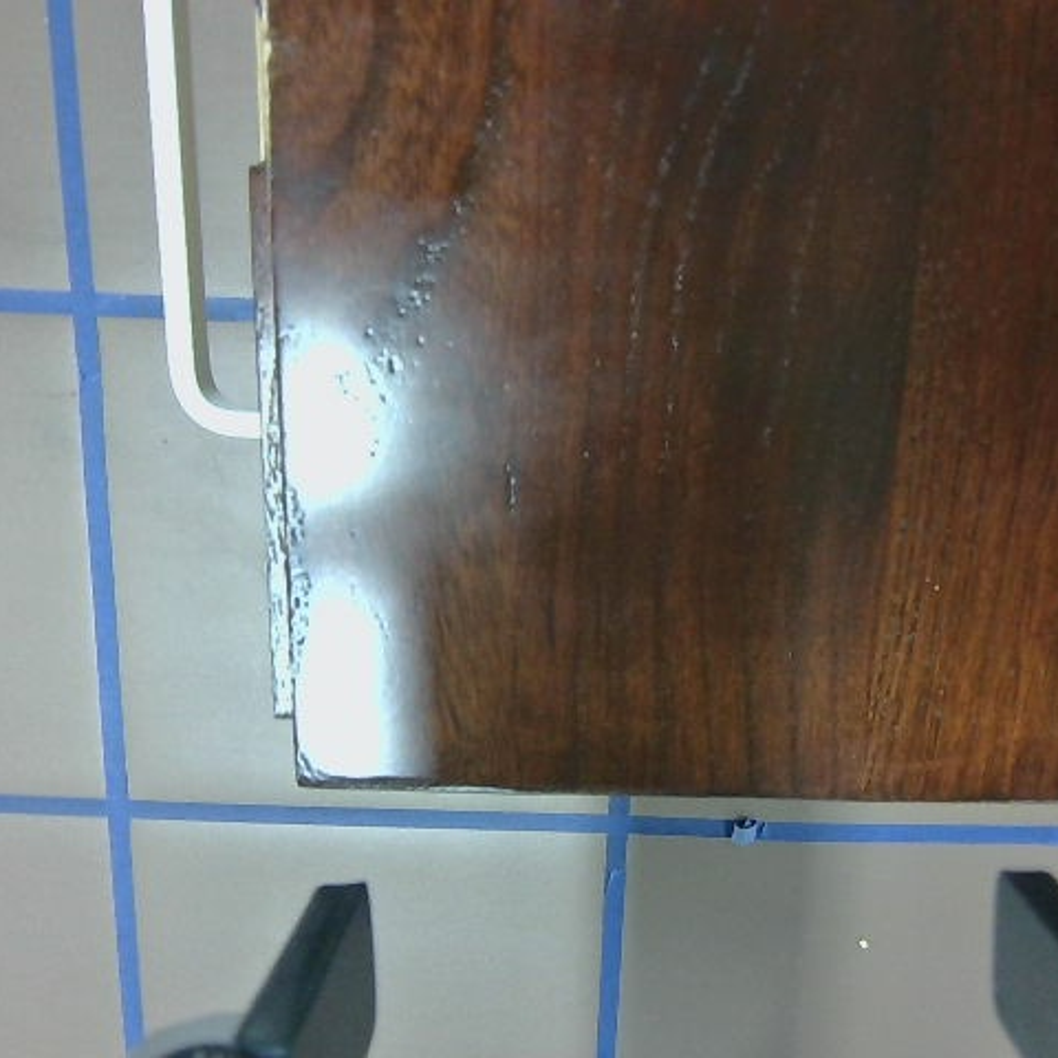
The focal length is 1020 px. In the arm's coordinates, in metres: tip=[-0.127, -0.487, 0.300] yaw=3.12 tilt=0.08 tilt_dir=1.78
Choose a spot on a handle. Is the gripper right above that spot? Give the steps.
Handle: pixel (177, 214)
Spot straight below the gripper: (641, 688)
Gap right in the image ≈ -0.120 m
Gap up in the image ≈ 0.120 m
Image right, in the arm's axes = (cos(yaw), sin(yaw)) = (cos(3.12), sin(3.12)) = (-1.000, 0.022)
Image up, in the arm's axes = (-sin(yaw), cos(yaw)) = (-0.022, -1.000)
Move = gap right × image right + gap up × image up = -0.120 × (-1.000, 0.022) + 0.120 × (-0.022, -1.000) = (0.117, -0.123) m
Goal = tip + move = (-0.127, -0.487) + (0.117, -0.123) = (-0.010, -0.610) m
Distance to move = √(0.117² + (-0.123)²) = 0.170 m
Lined up (within 0.02 m)? 0.170 ≥ 0.02, so no
